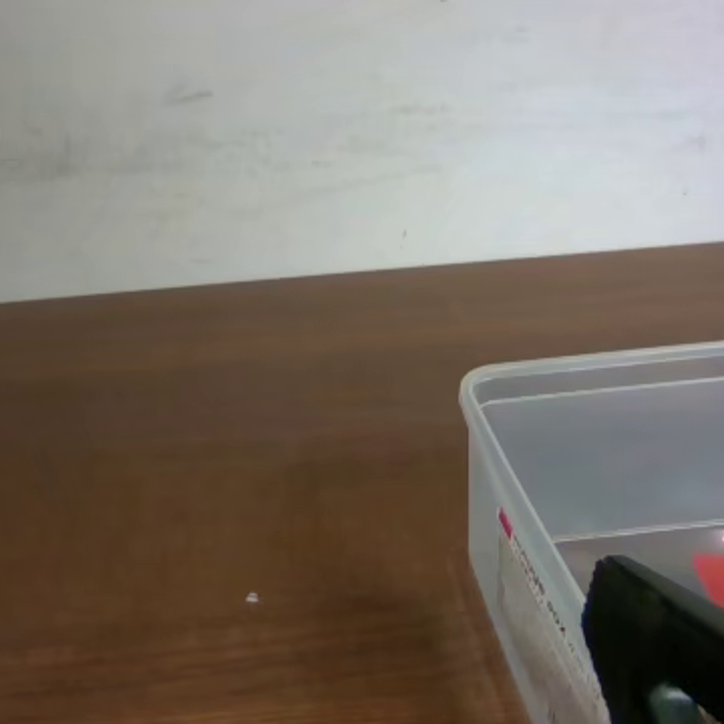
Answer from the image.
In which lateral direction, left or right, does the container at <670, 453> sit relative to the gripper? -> That's right.
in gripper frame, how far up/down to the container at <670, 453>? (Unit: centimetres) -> Move 9.5 cm down.
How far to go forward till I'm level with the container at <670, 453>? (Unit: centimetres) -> 17.8 cm more.
